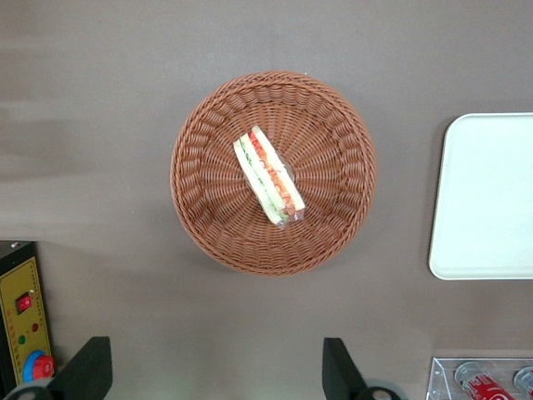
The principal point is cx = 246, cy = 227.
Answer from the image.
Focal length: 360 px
Find x, y, z, in inches, such that the sandwich is at the fingertip point plus (x, y, z) along the camera axes x right, y forward, z up. Answer: (1.6, 12.3, 4.8)
